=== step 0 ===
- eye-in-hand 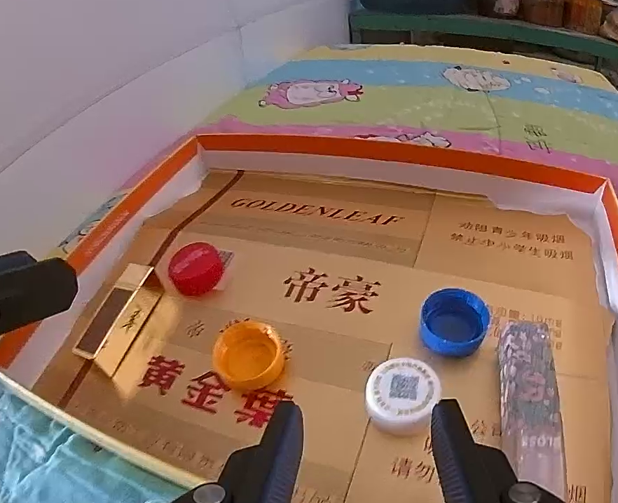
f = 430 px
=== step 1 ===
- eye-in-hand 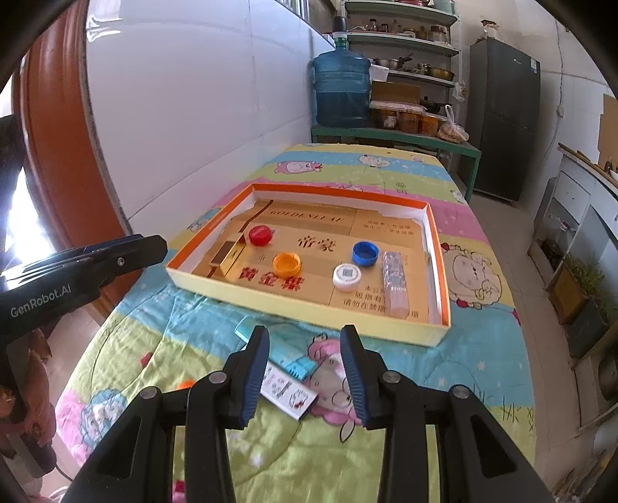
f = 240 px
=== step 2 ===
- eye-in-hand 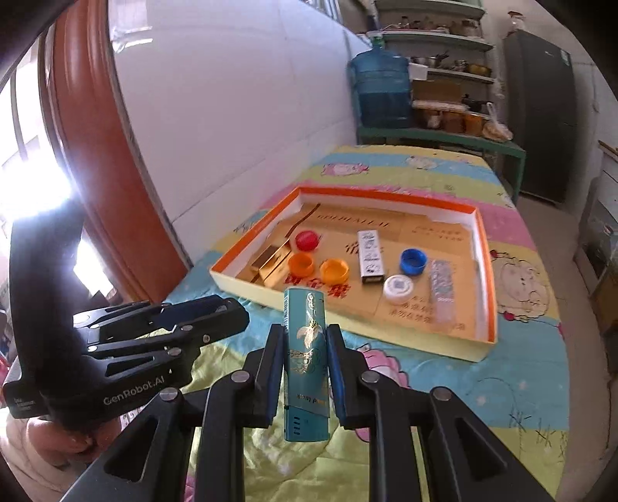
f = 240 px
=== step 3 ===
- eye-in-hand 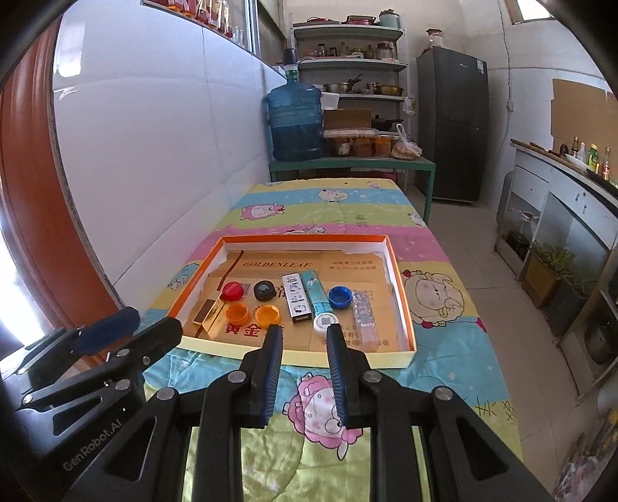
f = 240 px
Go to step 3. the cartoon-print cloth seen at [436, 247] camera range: 40.8 centimeters
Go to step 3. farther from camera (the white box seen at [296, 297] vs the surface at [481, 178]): the surface at [481, 178]
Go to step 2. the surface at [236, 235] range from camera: 37.7 centimeters
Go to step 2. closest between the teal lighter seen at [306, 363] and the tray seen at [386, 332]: the teal lighter
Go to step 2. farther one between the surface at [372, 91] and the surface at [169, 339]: the surface at [372, 91]
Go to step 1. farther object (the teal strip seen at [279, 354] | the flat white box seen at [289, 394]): the teal strip
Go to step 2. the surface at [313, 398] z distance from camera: 10.1 centimeters
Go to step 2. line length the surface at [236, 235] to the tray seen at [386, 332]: 28.6 centimeters
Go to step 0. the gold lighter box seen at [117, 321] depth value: 19.9 centimeters
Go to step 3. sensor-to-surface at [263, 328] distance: 28.7 centimeters
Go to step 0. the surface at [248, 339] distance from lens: 19.0 centimeters
